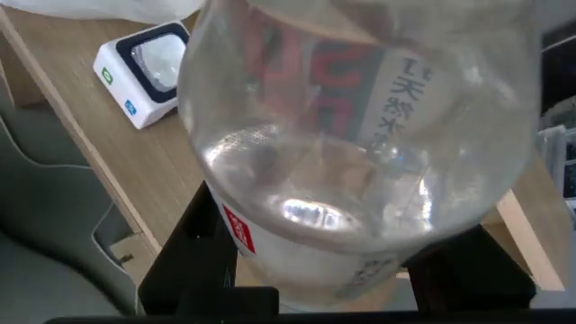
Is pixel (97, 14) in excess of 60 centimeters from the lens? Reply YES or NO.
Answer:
NO.
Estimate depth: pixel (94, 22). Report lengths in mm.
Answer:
The estimated depth of pixel (94, 22) from the camera is 409 millimeters.
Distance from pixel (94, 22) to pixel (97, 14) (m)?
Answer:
As the crow flies, pixel (97, 14) to pixel (94, 22) is 0.026 meters.
